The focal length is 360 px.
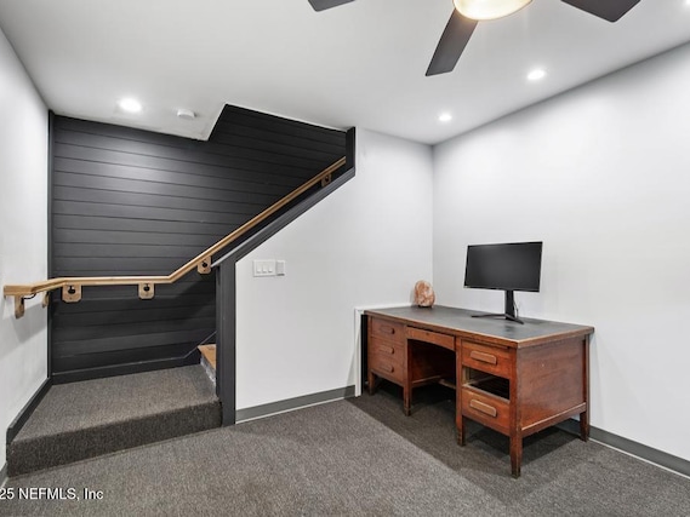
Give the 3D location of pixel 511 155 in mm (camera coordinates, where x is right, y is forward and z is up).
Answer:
(1381, 2975, 856)

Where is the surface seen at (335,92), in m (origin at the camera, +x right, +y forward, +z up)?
(-0.07, 2.69, 1.23)

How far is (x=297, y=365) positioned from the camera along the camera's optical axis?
299 cm

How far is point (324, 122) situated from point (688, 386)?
3.15 metres

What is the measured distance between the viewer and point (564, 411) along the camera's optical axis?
7.38 ft

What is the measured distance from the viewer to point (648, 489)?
1855 millimetres

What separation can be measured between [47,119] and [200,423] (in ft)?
8.85

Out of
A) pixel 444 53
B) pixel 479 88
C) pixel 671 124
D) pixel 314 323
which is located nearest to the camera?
pixel 444 53

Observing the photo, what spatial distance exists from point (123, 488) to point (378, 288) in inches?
90.2

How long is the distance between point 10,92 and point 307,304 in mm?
2296

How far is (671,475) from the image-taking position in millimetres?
1977

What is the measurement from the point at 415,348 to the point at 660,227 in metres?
1.79

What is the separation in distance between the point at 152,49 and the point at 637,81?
117 inches

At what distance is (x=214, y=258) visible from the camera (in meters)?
3.69

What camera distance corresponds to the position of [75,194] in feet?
10.4

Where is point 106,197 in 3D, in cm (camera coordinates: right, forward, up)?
(-212, 329, 54)

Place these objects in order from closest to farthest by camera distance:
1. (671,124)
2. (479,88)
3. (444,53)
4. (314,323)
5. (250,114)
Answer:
1. (444,53)
2. (671,124)
3. (479,88)
4. (314,323)
5. (250,114)

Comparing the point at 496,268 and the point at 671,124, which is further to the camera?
the point at 496,268

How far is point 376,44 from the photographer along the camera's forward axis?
209 cm

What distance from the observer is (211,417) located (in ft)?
8.73

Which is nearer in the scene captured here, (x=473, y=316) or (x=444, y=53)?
(x=444, y=53)

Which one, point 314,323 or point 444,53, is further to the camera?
point 314,323

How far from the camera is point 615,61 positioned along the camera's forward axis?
7.24 ft
